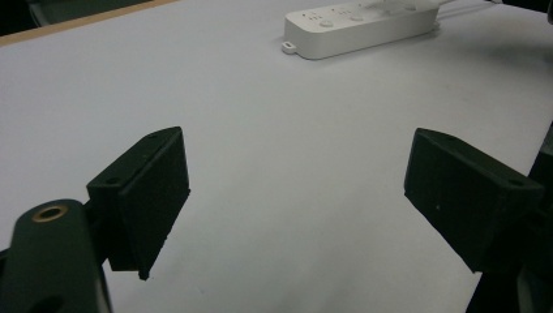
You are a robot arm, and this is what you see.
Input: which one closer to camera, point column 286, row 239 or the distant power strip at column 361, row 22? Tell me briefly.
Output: Point column 286, row 239 sits closer.
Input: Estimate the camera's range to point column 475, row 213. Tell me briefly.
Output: 3.0 inches.
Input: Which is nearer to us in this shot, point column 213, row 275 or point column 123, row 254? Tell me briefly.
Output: point column 123, row 254
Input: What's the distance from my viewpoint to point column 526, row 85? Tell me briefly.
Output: Somewhere near 11.1 inches.
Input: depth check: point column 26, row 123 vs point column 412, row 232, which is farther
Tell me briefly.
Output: Looks like point column 26, row 123.
